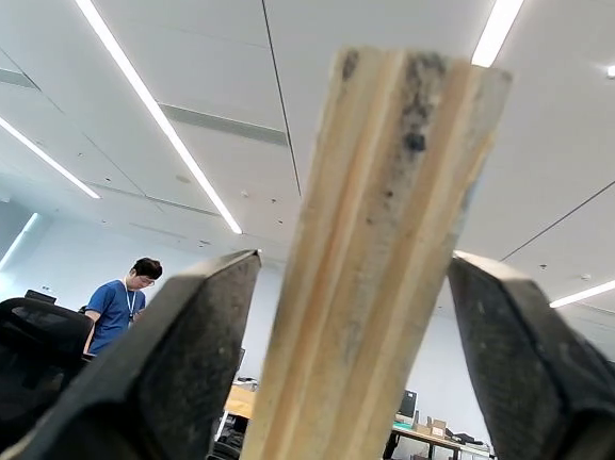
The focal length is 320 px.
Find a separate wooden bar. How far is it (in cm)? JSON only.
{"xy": [408, 129], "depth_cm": 7.5}
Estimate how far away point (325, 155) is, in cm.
8.1
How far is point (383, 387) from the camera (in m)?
0.087
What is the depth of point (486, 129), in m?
0.075
